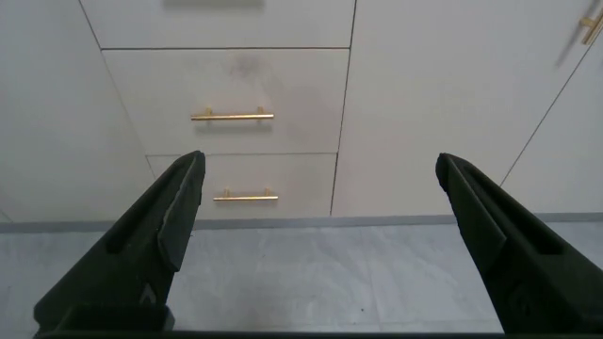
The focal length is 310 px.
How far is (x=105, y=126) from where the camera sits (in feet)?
2.056

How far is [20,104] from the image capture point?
0.584 meters

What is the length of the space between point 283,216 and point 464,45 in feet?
1.926

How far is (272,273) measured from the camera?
2.751ft

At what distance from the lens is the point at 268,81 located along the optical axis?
56.6 centimetres

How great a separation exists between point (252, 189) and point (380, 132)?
0.343m

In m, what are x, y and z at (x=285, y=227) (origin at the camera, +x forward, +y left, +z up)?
(0.928, 0.046, -0.179)

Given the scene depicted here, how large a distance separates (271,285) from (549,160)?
0.769m

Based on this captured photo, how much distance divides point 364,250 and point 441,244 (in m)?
0.230

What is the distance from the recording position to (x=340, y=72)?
561mm

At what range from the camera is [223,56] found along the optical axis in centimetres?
52.8

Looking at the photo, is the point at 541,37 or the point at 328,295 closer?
the point at 541,37

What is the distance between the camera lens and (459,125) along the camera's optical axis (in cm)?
66.6

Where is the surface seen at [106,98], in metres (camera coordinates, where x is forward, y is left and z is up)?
(0.578, 0.366, 0.131)

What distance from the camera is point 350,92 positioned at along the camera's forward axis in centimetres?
59.3

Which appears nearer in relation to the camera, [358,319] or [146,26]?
[146,26]

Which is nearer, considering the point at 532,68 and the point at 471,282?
the point at 532,68

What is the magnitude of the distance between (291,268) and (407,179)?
39.2 centimetres

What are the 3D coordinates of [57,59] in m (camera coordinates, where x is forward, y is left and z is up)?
(0.521, 0.415, 0.184)

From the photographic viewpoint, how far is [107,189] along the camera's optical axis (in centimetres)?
77.0

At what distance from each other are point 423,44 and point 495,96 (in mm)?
208
